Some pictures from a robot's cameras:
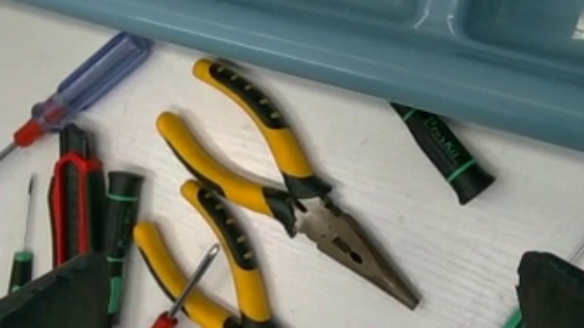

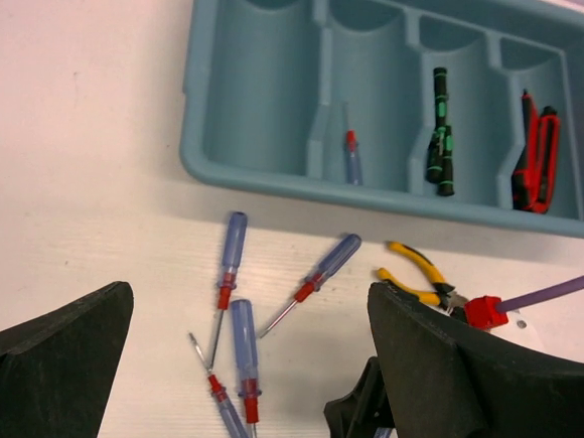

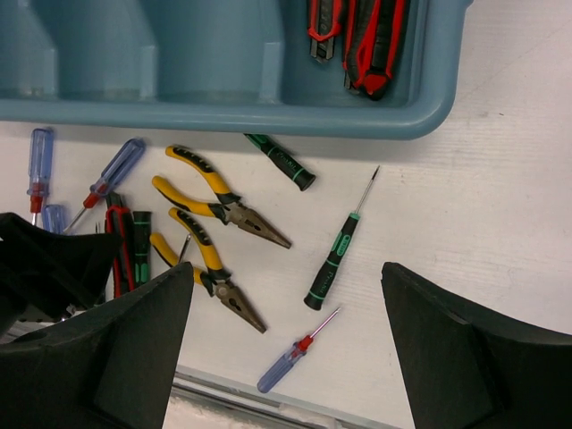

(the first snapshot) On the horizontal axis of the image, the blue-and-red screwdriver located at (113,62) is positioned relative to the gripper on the left.
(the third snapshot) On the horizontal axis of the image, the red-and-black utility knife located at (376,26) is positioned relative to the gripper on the right.
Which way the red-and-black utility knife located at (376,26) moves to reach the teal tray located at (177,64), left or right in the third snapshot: left.
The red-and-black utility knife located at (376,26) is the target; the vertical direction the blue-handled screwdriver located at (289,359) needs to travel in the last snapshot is up.
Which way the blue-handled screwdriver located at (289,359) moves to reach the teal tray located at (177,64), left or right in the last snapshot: left.
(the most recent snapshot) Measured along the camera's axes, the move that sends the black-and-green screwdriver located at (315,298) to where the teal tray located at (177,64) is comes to 13.2cm to the left, 22.4cm up and 0.7cm forward.
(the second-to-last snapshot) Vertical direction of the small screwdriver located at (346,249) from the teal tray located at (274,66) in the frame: down
